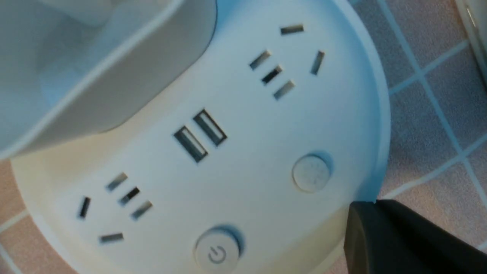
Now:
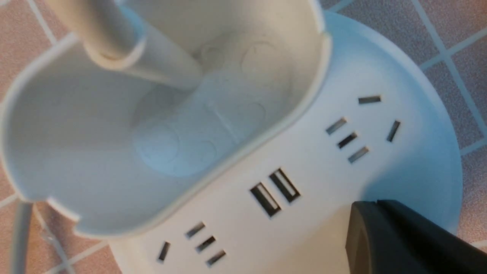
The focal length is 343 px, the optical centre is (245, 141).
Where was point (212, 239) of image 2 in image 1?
[136, 190]
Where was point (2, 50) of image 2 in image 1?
out of view
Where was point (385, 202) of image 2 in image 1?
on the gripper
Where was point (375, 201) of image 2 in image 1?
on the gripper
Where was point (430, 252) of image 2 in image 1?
on the gripper
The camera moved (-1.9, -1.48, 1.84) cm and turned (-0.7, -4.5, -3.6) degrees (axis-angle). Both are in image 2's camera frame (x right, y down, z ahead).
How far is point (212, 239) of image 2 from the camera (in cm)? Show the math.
Match in image 1: (136, 190)
Lens distortion: small
With the camera's turn undone = (136, 190) rotated by (0.7, 4.5, 3.6) degrees = (162, 179)
Parallax in y = 179 − 239 = -60 px
Pixels from centre = 179 − 141 = 38 px
Depth = (focal length × move down − pixels from centre × move ahead) / parallax = (343 × (-1.48) − 38 × 1.84) / (-60) = (-507.64 − 69.92) / (-60) = -577.56 / (-60) = 9.6 cm
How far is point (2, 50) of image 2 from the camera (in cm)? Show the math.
Match in image 1: out of view, so can't triangulate
Estimated depth ≈ 12.0 cm
